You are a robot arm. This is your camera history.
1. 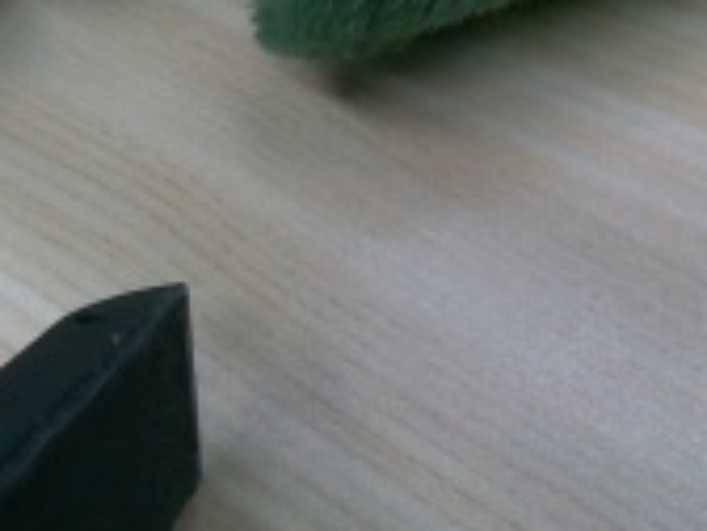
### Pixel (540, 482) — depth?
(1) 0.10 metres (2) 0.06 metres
(1) 0.10 metres

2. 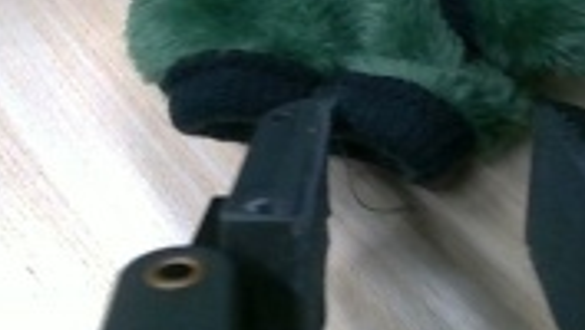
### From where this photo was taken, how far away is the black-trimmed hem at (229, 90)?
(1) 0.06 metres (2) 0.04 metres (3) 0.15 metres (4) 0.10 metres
(4) 0.10 metres

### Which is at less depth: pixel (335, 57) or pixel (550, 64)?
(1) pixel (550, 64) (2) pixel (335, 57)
(1) pixel (550, 64)

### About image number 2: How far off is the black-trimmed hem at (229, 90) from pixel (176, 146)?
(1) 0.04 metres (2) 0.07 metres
(1) 0.04 metres

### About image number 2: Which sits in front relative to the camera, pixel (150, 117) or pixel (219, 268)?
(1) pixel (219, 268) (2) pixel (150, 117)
(1) pixel (219, 268)

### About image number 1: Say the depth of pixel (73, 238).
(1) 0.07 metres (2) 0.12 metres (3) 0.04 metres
(2) 0.12 metres

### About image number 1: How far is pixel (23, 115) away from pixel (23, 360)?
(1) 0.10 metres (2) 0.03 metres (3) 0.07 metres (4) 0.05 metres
(3) 0.07 metres

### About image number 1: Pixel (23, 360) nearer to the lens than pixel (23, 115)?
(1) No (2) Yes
(2) Yes

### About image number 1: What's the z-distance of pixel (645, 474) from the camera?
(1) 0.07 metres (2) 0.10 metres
(2) 0.10 metres

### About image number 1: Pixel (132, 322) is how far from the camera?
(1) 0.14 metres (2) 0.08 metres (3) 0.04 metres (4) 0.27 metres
(2) 0.08 metres

